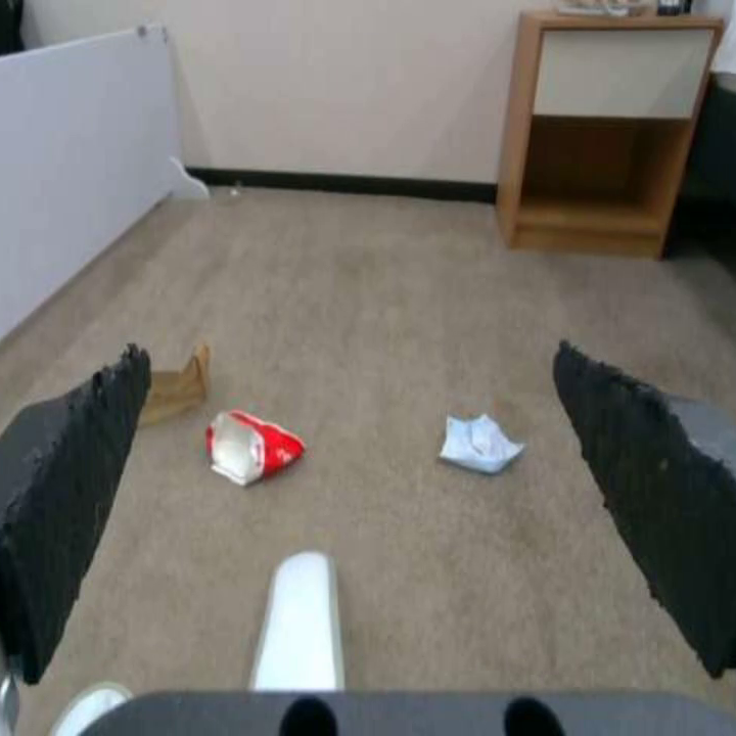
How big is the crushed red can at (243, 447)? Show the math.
Real size: about 13.6 cm
Edge pixels: (208, 429), (285, 468)
Size in pixels = sqrt((285 - 208)^2 + (468 - 429)^2) = 86 px
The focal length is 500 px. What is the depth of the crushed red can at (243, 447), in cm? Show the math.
Distance from the camera = focal length * real size / size in pixels = 500 * 13.6 / 86 = 79.1 cm
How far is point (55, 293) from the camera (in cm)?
120.8
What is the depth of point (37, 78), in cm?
110.9
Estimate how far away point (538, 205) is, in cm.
143.4
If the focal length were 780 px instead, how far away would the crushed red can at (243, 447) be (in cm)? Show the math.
Distance from the camera = focal length * real size / size in pixels = 780 * 13.6 / 86 = 123.3 cm
